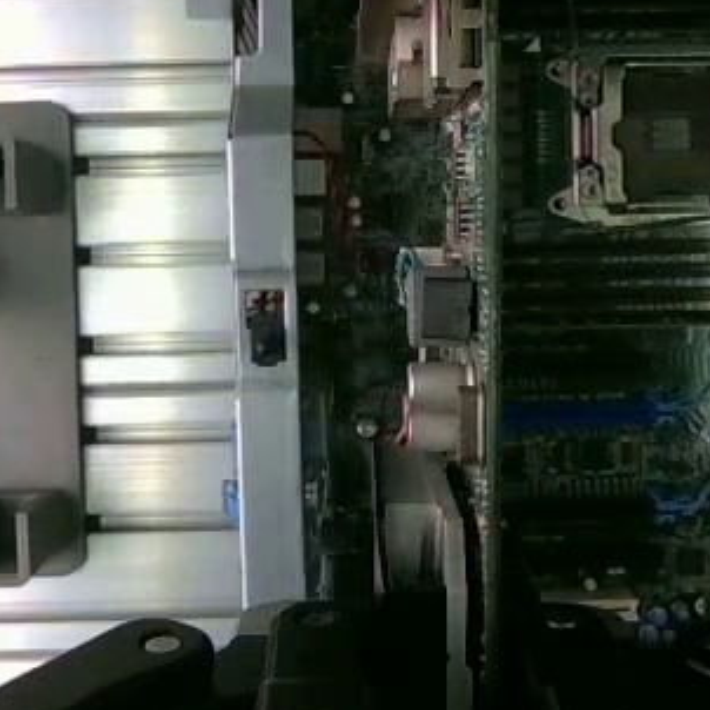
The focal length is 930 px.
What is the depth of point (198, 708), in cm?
9.7
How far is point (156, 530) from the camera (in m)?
0.409
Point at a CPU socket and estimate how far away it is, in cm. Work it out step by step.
Pixel: (666, 118)
Edges: (666, 45), (670, 221)
Size in the image = sqrt((670 - 666)**2 + (221 - 45)**2) = 176 px
Real size ~ 7.4 cm
Depth = focal length * real size / size in the image = 930 * 7.4 / 176 = 39.1 cm
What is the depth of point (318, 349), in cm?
38.9
